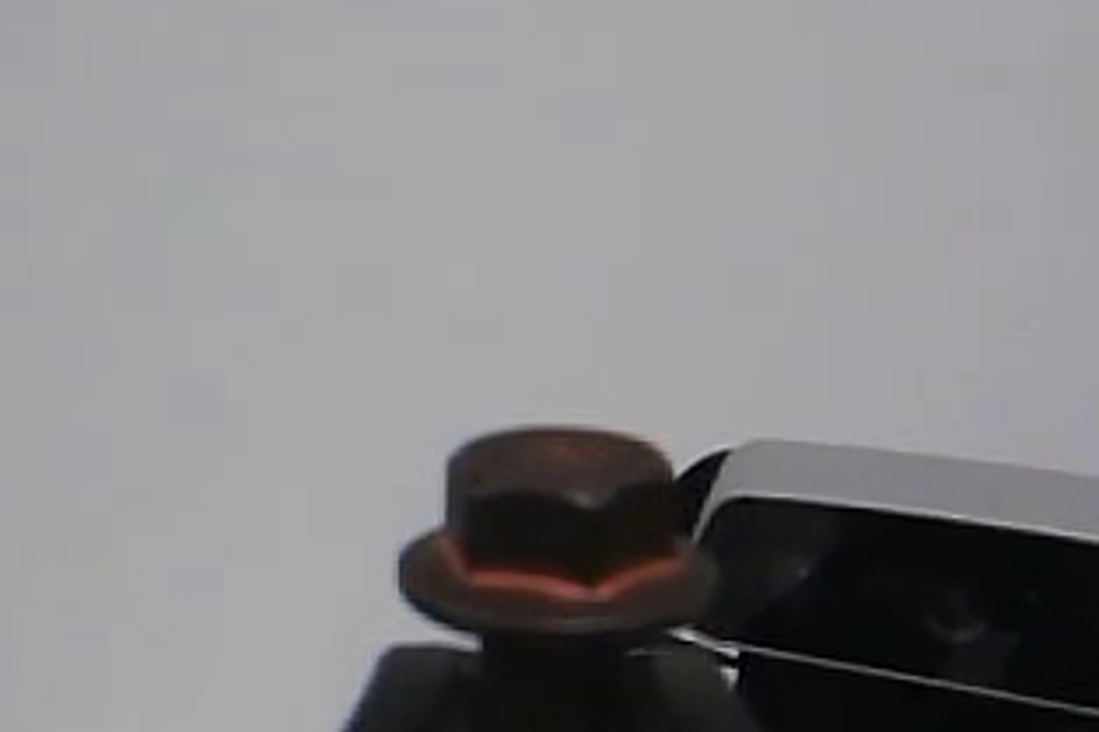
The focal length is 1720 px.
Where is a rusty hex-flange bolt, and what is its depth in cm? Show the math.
Position in the image: (561, 537)
Endpoints: (432, 532), (680, 532)
Apparent span = 680 − 432 = 248 px
Actual span ≈ 1.6 cm
Depth = focal length × actual span ÷ apparent span = 1720 × 1.6 ÷ 248 = 11.1 cm
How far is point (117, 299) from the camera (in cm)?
71.0
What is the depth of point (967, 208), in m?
0.60
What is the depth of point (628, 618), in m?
0.11
